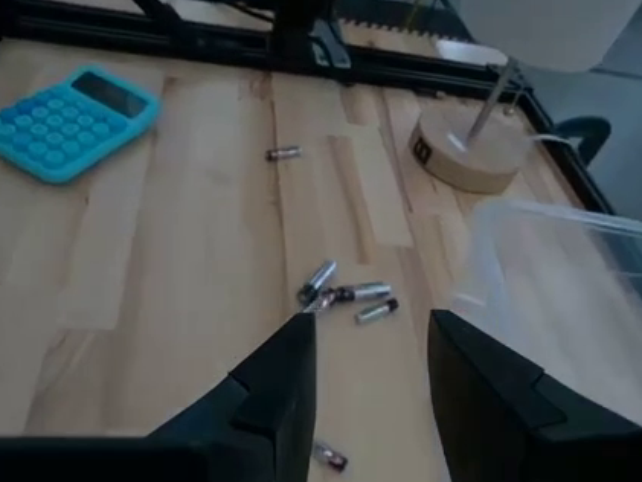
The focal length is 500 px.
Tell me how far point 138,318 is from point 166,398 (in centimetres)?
7.3

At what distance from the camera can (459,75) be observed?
76.8 cm

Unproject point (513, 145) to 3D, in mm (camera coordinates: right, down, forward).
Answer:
(240, -119, 624)

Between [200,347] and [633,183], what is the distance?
100.73 inches

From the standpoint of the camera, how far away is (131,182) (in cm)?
48.6

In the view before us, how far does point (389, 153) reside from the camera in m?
0.614

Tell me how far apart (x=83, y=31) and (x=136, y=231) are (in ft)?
1.091

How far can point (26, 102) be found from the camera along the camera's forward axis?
1.612 feet

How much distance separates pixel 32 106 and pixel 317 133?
30.7 centimetres

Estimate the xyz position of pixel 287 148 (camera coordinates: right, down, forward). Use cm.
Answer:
(-3.9, -10.5, 56.9)

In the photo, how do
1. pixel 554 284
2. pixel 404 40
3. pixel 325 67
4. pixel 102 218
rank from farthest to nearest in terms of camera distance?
pixel 404 40 > pixel 325 67 > pixel 554 284 > pixel 102 218

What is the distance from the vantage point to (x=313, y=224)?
0.502 metres

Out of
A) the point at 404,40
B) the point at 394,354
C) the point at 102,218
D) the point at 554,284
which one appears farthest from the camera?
the point at 404,40

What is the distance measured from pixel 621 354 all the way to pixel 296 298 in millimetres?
318

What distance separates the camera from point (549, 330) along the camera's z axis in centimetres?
47.9

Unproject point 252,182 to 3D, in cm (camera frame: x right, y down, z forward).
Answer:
(-7.3, -6.2, 52.4)

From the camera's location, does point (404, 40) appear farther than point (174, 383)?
Yes

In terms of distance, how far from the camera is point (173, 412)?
34.9cm

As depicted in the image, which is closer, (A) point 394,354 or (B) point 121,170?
(A) point 394,354

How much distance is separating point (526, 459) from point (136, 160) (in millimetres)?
507

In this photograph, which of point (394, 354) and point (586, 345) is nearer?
point (394, 354)

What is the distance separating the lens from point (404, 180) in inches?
22.96

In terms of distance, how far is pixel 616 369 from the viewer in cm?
46.3
